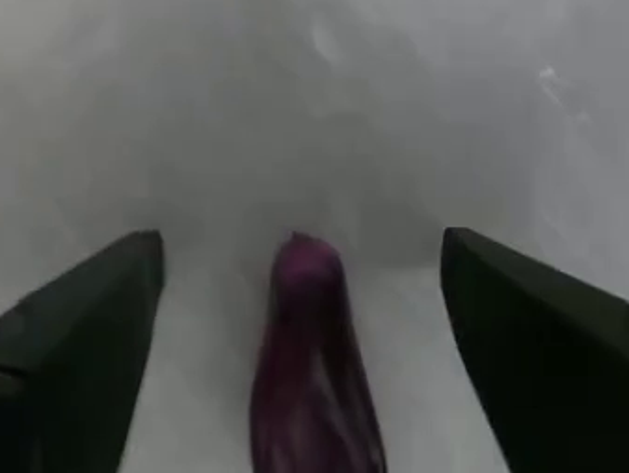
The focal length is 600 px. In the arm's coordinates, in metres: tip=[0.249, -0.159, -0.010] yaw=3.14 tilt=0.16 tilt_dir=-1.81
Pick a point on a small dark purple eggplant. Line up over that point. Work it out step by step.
Small dark purple eggplant: pixel (309, 358)
Where the gripper would land: (302, 251)
Error right in the picture ≈ 0.001 m
Error up in the picture ≈ -0.016 m
Picture right, in the arm's axes = (cos(yaw), sin(yaw)) = (cos(3.14), sin(3.14)) = (-1.000, 0.002)
Picture up, in the arm's axes = (-sin(yaw), cos(yaw)) = (-0.002, -1.000)
Move = error right × picture right + error up × picture up = 0.001 × (-1.000, 0.002) + (-0.016) × (-0.002, -1.000) = (-0.001, 0.016) m
New position = tip + move = (0.249, -0.159) + (-0.001, 0.016) = (0.248, -0.143) m
Distance to move = √((-0.001)² + 0.016²) = 0.016 m
Lined up to begin with (within 0.02 m)? 0.016 < 0.02, so yes
